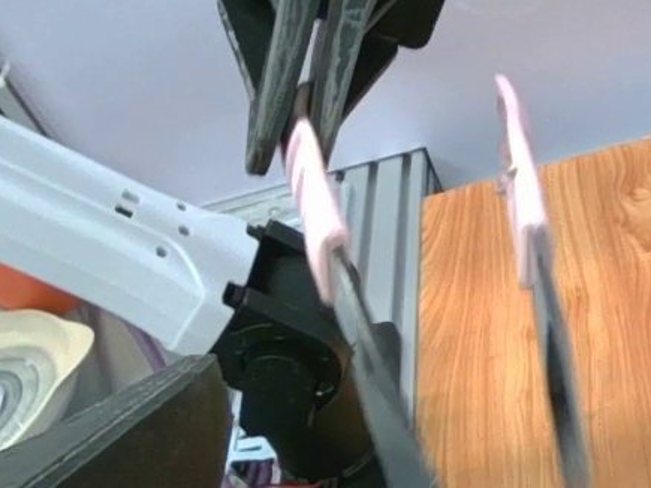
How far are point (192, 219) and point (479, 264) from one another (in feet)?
0.82

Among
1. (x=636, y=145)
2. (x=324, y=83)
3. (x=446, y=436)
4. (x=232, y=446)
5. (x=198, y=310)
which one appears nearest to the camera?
(x=324, y=83)

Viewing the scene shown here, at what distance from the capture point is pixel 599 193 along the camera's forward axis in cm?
68.1

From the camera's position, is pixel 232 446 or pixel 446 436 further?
pixel 232 446

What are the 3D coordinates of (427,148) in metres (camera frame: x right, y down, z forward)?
(0.088, -0.080, 0.811)

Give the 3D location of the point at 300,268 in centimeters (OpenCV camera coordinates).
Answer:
(-1.1, 1.3, 50.9)

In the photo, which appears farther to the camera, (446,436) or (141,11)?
(141,11)

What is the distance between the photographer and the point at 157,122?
0.83 meters

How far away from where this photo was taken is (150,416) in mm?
122

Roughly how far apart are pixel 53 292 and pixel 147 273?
35.0 centimetres

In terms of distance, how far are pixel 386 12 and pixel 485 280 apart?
411 millimetres

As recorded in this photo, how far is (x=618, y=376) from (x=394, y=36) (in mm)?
338

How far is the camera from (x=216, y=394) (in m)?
0.15

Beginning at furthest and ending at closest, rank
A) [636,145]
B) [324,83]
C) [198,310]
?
[636,145] → [198,310] → [324,83]

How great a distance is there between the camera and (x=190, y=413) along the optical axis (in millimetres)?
136

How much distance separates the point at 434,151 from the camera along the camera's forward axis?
2.663 feet

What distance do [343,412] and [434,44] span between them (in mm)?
336

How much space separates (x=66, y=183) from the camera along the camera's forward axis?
0.49 m

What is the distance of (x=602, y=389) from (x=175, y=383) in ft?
1.49

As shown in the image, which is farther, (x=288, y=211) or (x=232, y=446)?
(x=288, y=211)

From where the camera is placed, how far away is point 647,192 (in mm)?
660

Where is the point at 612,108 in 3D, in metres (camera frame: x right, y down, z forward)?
(0.234, -0.111, 0.762)

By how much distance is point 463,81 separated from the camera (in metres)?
0.77
